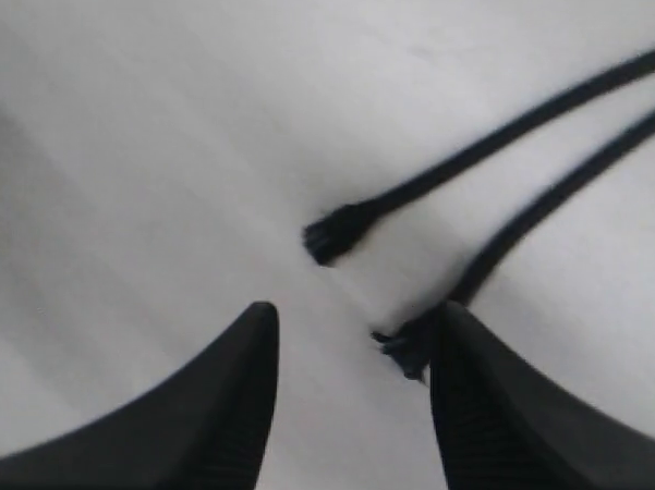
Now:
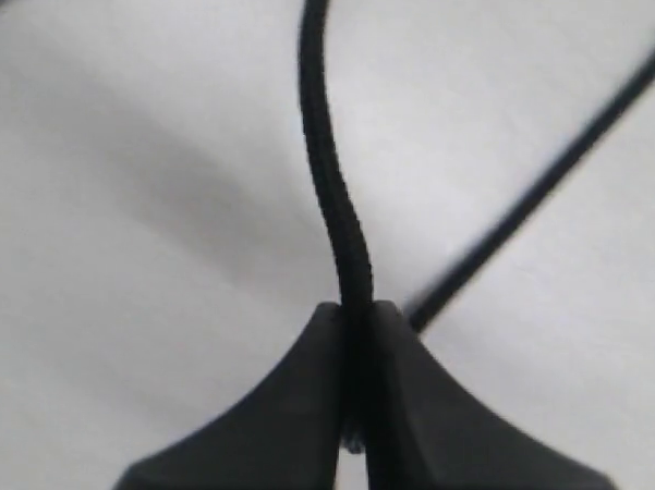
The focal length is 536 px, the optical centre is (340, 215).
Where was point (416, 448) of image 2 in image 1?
on the gripper
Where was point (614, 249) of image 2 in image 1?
out of view
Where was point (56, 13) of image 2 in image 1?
[457, 74]
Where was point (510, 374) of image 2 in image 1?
out of view
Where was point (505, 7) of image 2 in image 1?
out of view
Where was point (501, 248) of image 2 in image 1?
out of view
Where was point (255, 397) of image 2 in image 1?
on the gripper
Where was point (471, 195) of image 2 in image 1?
out of view
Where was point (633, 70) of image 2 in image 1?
out of view
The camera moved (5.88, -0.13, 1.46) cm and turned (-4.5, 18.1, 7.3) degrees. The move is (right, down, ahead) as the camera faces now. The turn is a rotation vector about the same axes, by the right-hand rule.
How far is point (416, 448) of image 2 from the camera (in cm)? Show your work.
Same point in image 1: it moves with the camera, so can't triangulate
Depth by eye ≈ 6.2 cm
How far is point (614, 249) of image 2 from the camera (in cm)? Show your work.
Same point in image 1: out of view, so can't triangulate
Depth by eye ≈ 20.6 cm
